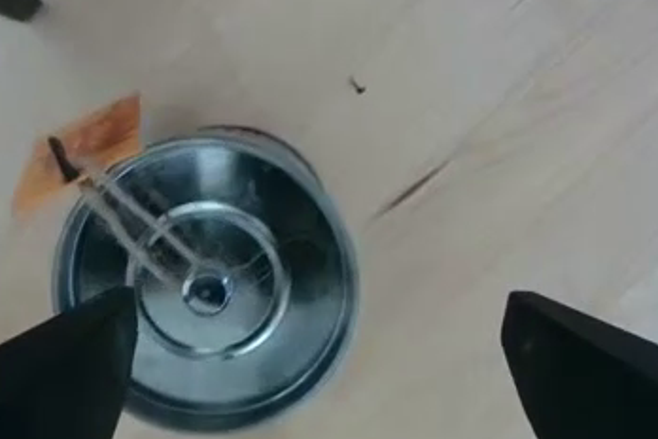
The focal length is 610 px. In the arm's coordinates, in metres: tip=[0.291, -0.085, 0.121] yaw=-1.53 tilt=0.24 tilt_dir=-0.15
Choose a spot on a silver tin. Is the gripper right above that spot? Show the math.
Silver tin: at (201, 303)
Spot straight below the gripper: (292, 260)
Offset right in the picture ≈ -0.024 m
Offset up in the picture ≈ -0.011 m
Picture right, in the arm's axes = (cos(yaw), sin(yaw)) = (cos(-1.53), sin(-1.53)) = (0.041, -0.999)
Picture up, in the arm's axes = (-sin(yaw), cos(yaw)) = (0.999, 0.041)
Move = offset right * picture right + offset up * picture up = -0.024 * (0.041, -0.999) + (-0.011) * (0.999, 0.041) = (-0.012, 0.024) m
Target = tip + move = (0.291, -0.085) + (-0.012, 0.024) = (0.279, -0.061) m
Distance to move = sqrt((-0.012)^2 + 0.024^2) = 0.027 m
Lined up (within 0.02 m)? 0.027 >= 0.02, so no
